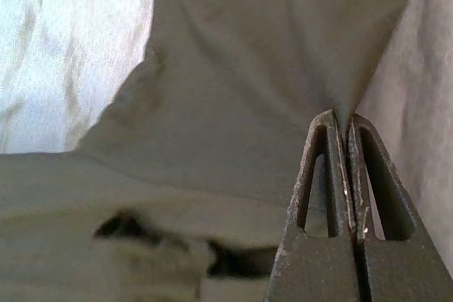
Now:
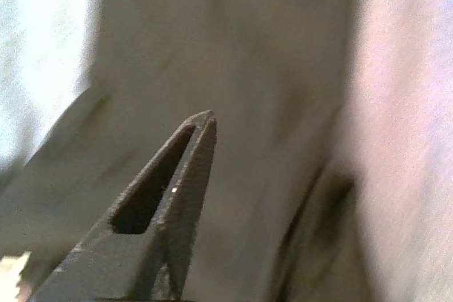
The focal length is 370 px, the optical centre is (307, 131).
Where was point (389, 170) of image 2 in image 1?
out of view
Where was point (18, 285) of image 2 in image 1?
out of view
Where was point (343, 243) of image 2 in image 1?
out of view
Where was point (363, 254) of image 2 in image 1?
out of view
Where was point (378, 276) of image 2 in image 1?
out of view
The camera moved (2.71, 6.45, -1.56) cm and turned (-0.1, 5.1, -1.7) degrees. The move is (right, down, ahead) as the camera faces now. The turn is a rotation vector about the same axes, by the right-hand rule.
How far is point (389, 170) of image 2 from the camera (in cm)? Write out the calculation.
In image 1: out of view, so can't triangulate
Depth ≈ 19.9 cm
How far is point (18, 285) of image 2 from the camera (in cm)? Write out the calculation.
In image 1: out of view, so can't triangulate
Depth ≈ 23.5 cm
